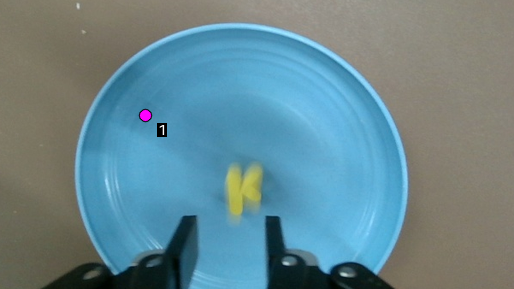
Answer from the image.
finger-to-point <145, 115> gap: 92 millimeters
